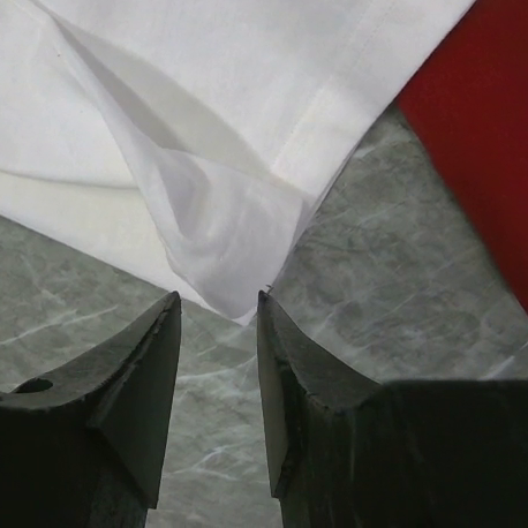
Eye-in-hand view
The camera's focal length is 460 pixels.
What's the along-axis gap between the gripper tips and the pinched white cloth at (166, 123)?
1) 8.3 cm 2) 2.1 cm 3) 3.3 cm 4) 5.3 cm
1
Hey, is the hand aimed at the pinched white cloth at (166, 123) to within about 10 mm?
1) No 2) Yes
1
